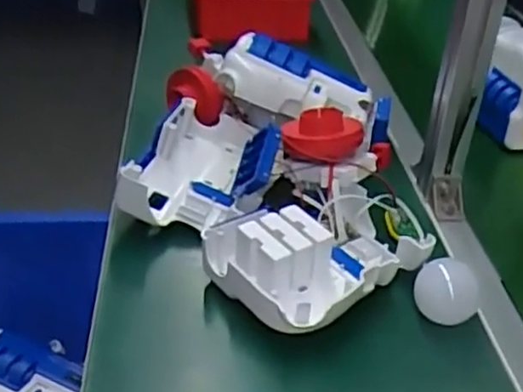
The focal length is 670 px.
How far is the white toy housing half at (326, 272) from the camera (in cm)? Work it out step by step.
Endpoints: (213, 225), (413, 268)
Actual span ≈ 19.2 cm
Span in pixels = √((413 - 213)² + (268 - 225)²) = 205 px
Distance from the camera = focal length × actual span / span in pixels = 670 × 19.2 / 205 = 62.8 cm
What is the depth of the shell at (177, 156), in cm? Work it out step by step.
Endpoints: (193, 100), (141, 221)
Actual span ≈ 14.2 cm
Span in pixels = √((193 - 141)² + (221 - 100)²) = 132 px
Distance from the camera = focal length × actual span / span in pixels = 670 × 14.2 / 132 = 72.1 cm
